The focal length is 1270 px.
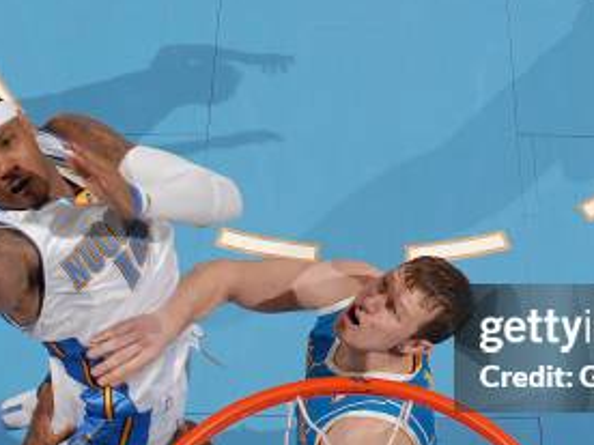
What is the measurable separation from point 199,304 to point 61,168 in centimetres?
61

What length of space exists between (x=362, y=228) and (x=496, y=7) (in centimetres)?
158

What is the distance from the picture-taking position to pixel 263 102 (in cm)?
613

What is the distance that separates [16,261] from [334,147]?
8.56ft

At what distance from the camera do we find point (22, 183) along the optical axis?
3.84 metres

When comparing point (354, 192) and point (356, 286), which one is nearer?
point (356, 286)

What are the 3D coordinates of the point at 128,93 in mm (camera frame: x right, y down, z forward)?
(-820, -628, 6173)

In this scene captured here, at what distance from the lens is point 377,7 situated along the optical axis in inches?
257

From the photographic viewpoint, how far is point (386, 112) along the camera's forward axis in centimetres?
612

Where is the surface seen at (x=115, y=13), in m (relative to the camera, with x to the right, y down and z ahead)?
(-0.94, -1.08, 6.54)

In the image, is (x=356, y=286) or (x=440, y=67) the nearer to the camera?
(x=356, y=286)

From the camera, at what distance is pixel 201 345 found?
5.30 m

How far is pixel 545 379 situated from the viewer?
5241 mm

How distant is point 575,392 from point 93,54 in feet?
9.51

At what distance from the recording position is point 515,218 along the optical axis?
5695 millimetres

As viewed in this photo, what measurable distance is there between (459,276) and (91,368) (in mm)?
1216

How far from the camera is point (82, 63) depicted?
20.7ft

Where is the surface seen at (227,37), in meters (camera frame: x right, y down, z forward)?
(-0.35, -0.93, 6.39)

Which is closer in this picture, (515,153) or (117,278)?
(117,278)

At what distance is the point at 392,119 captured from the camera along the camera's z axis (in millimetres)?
6092

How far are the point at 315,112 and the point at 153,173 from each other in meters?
2.37
